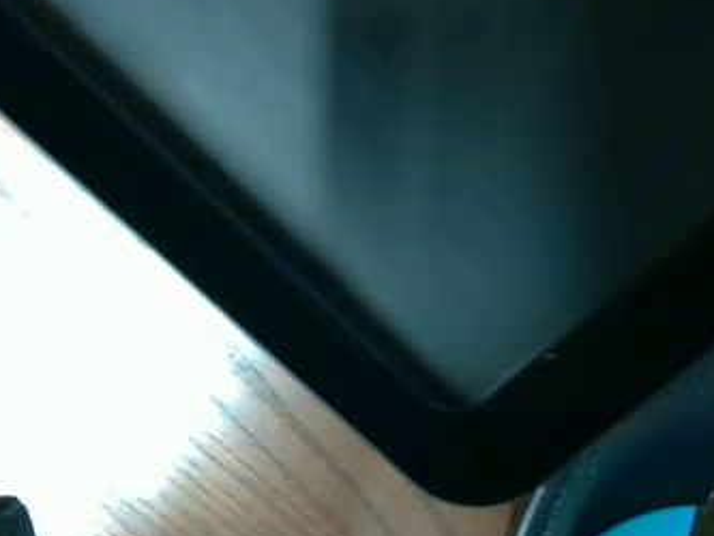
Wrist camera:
Which is nearest the camera out of the black bin at (382, 112) and the spot at (670, 507)?
the black bin at (382, 112)

distance camera the spot at (577, 194)
Report lengths in centimeters.
approx. 21.1 cm

In this picture, how far from the camera is the spot at (410, 230)? Report lengths in centimeters.
approx. 21.3 cm

how far away is the spot at (670, 507) from the black bin at (382, 112)
Report lengths in centimeters.
approx. 17.0 cm

I'd like to know the distance between the spot at (116, 361) and the spot at (577, 194). Report lengths in centimeters.
approx. 15.4 cm

How far into the scene is the spot at (485, 406), counting from the camera? Report lengths in centimeters.
approx. 22.8 cm

How far away does the spot at (708, 136) sit from the point where this was shot? Report lengths in centimeters.
approx. 20.8 cm

What's the camera depth reading for the spot at (116, 361)? Report lengths in centimeters.
approx. 22.3 cm

